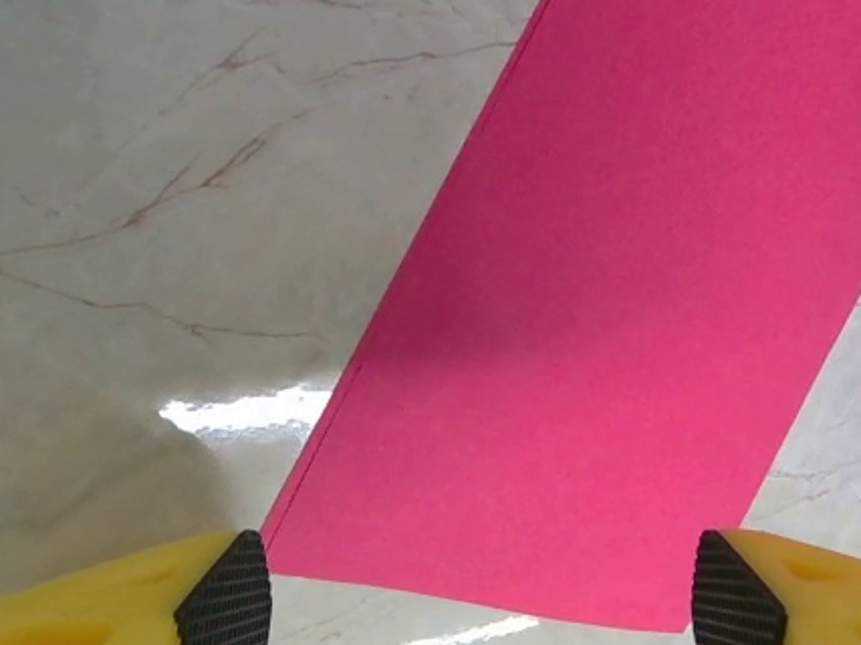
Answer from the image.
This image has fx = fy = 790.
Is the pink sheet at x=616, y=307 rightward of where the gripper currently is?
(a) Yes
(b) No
(a) Yes
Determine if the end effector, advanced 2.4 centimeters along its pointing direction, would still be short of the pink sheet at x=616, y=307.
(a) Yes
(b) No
(a) Yes
